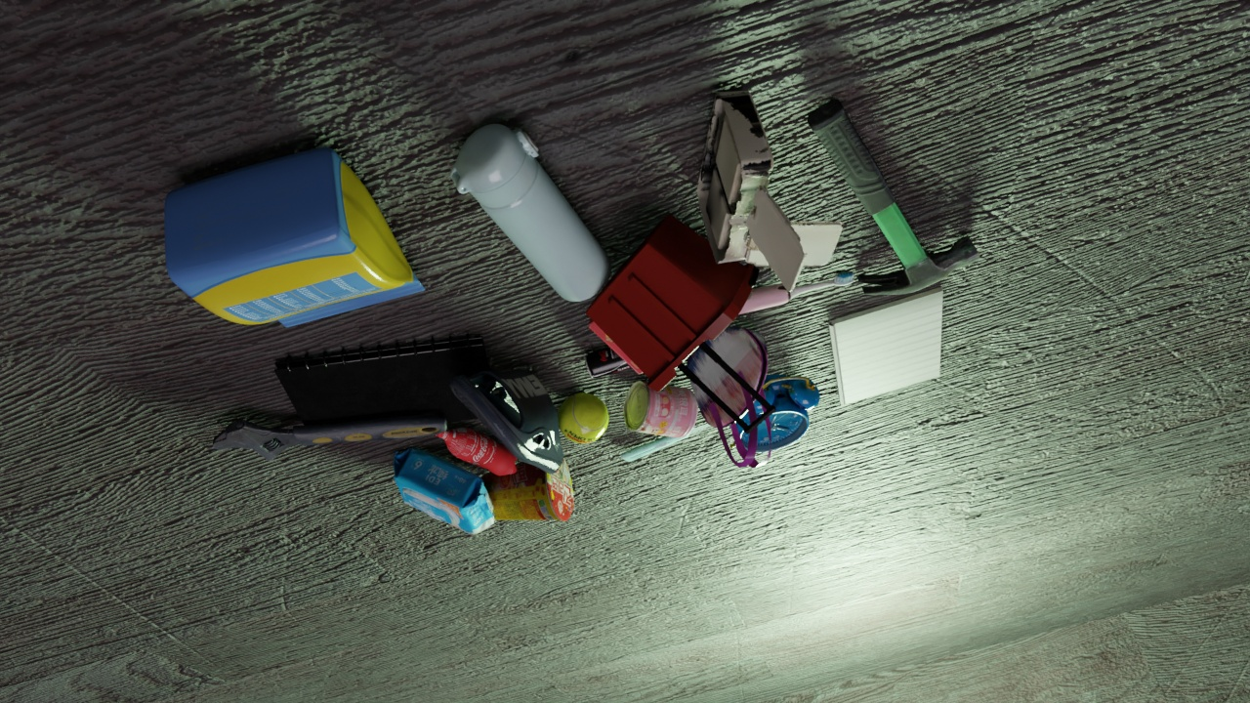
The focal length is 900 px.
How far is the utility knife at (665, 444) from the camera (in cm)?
128.5
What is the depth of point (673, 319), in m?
0.85
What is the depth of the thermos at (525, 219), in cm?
84.3
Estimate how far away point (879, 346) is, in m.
1.19
